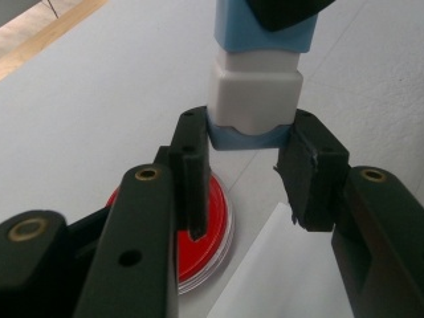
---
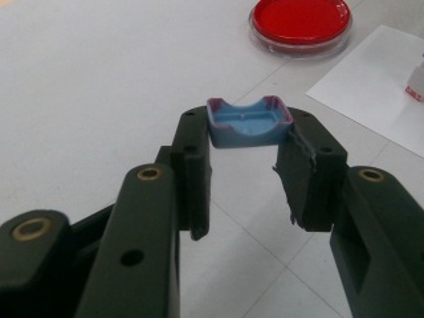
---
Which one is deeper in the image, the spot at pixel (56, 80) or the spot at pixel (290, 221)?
The spot at pixel (56, 80)
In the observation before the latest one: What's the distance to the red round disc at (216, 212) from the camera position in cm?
16.0 centimetres
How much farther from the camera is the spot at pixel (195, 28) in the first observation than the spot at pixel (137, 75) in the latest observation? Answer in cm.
7.0 centimetres
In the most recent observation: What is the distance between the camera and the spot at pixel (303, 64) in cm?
21.1 centimetres
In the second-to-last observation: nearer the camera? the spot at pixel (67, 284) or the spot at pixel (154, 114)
The spot at pixel (67, 284)
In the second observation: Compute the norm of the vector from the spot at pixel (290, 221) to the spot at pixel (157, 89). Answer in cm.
13.5 centimetres
